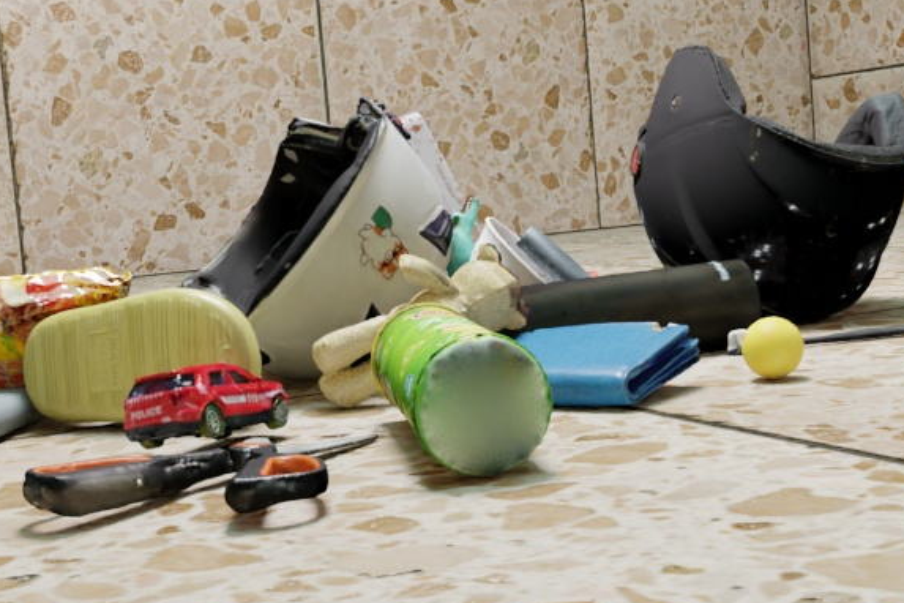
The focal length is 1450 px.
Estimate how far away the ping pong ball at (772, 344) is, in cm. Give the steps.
Edges: (739, 348), (804, 348)
Real span parallel to the image plane ≈ 4.2 cm
Apparent span = 804 - 739 = 65 px
Depth = focal length × real span / apparent span = 1450 × 4.2 / 65 = 93.7 cm
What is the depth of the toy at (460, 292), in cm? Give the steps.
Edges: (313, 361), (509, 270)
Real span parallel to the image plane ≈ 14.8 cm
Apparent span = √((509 - 313)² + (361 - 270)²) = 216 px
Depth = focal length × real span / apparent span = 1450 × 14.8 / 216 = 99.4 cm
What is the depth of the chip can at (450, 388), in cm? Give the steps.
Edges: (372, 347), (546, 434)
Real span parallel to the image plane ≈ 10.8 cm
Apparent span = √((546 - 372)² + (434 - 347)²) = 195 px
Depth = focal length × real span / apparent span = 1450 × 10.8 / 195 = 80.3 cm
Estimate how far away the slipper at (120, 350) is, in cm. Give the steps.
Edges: (24, 383), (252, 326)
Real span parallel to the image plane ≈ 15.8 cm
Apparent span = √((252 - 24)² + (383 - 326)²) = 235 px
Depth = focal length × real span / apparent span = 1450 × 15.8 / 235 = 97.5 cm
